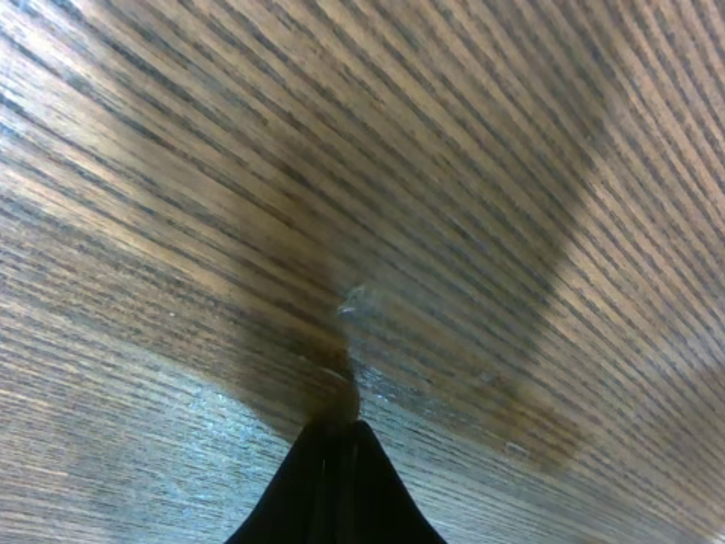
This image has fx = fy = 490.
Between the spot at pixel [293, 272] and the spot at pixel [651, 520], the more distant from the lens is the spot at pixel [651, 520].
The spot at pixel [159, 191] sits 2.4 inches from the camera.
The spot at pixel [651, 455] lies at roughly 5.6 inches from the camera.
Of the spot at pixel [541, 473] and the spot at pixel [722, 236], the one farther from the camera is the spot at pixel [541, 473].
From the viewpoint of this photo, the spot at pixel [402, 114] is 2.5 inches away.
